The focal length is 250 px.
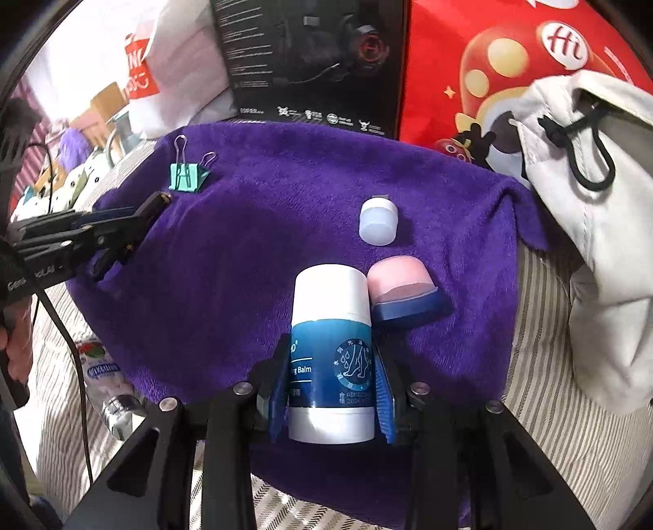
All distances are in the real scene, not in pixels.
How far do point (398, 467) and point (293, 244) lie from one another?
0.141m

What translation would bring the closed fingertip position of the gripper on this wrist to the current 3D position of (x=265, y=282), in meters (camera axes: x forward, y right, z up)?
(0.017, -0.041, 0.034)

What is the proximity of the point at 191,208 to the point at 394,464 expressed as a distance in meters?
0.227

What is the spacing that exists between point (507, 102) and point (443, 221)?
9.9cm

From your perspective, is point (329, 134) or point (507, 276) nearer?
point (507, 276)

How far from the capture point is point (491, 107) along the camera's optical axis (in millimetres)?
113

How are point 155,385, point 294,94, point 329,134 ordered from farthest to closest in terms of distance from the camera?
1. point 294,94
2. point 329,134
3. point 155,385

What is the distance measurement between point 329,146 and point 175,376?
7.53 inches

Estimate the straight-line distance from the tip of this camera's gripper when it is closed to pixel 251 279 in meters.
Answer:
0.064

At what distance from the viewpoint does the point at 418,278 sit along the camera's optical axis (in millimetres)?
121

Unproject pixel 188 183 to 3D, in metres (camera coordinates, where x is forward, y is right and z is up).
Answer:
(0.189, -0.130, 0.086)

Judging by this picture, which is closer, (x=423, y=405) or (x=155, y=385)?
(x=423, y=405)

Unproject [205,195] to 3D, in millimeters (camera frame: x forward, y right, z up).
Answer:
(190, -109, 71)

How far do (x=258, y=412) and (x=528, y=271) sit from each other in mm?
190

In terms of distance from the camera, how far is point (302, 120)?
9.09 inches

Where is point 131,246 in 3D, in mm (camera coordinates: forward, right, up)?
(165, -174, 27)

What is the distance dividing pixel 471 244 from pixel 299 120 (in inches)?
8.50

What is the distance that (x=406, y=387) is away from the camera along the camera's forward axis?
76 millimetres

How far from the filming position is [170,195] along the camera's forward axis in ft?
0.621

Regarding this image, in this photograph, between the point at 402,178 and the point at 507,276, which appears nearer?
the point at 507,276

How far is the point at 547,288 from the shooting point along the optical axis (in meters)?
0.136

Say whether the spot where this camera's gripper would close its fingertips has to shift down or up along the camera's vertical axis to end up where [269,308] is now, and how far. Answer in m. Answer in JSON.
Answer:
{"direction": "up", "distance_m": 0.019}

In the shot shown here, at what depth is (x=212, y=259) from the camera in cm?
15.7

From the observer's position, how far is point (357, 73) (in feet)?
0.526

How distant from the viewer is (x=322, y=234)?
160 millimetres

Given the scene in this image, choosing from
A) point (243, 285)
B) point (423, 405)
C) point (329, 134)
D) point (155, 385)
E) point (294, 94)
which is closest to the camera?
point (423, 405)

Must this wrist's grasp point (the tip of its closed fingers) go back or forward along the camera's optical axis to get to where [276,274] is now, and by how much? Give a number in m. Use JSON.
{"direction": "forward", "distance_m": 0.019}
